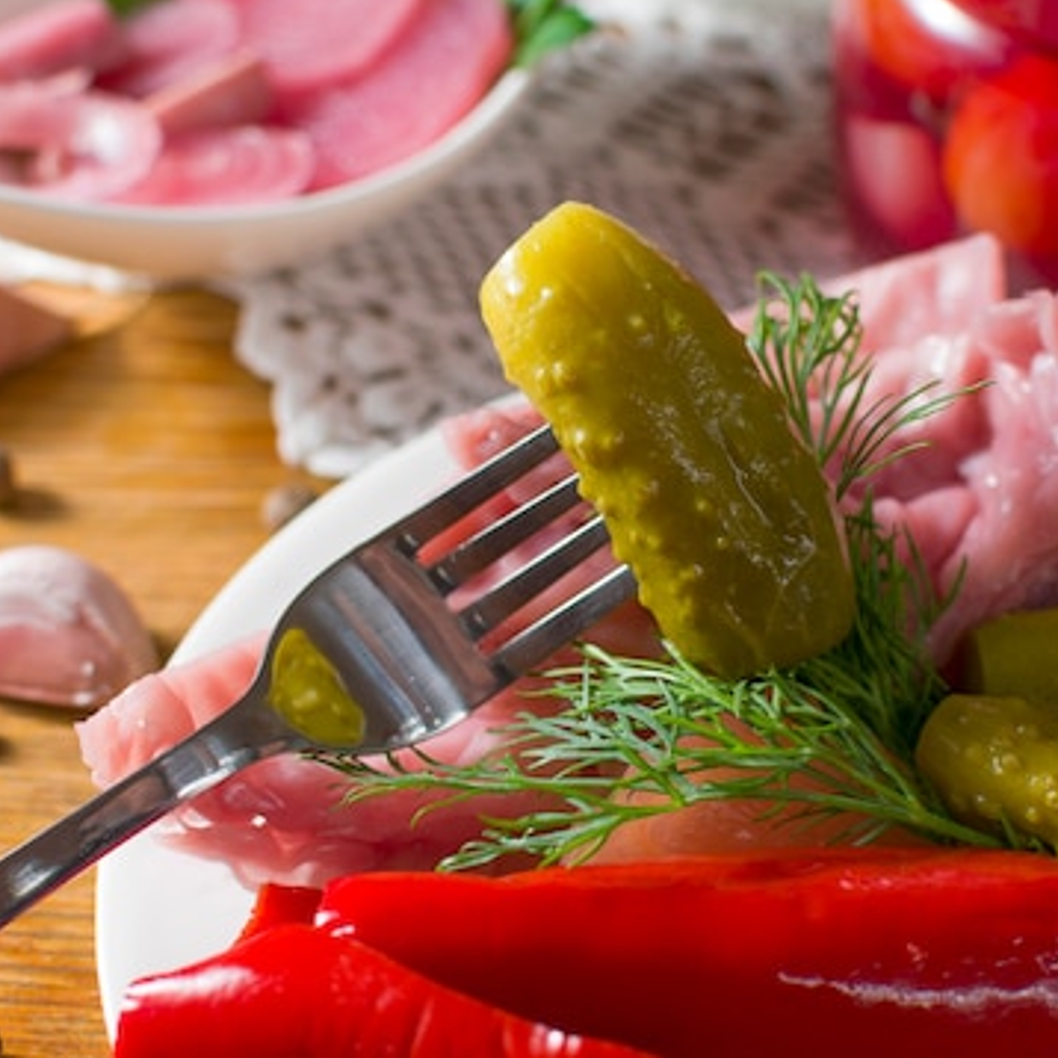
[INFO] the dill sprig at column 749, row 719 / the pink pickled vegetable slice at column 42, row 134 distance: 20.3cm
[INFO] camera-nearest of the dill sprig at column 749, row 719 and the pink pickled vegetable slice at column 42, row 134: The dill sprig
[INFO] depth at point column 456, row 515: 42.0cm
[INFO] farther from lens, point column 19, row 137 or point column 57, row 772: Point column 19, row 137
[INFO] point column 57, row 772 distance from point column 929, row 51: 16.7cm
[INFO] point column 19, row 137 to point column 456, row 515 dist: 16.0cm
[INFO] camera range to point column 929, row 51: 49.5cm
